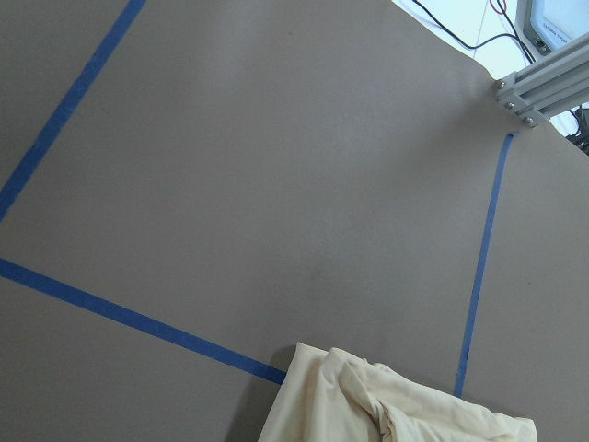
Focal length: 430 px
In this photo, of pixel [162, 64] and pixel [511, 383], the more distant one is pixel [511, 383].
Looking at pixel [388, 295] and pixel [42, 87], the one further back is pixel [388, 295].
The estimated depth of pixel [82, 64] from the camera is 310 mm.
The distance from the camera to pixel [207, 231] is 327 mm.
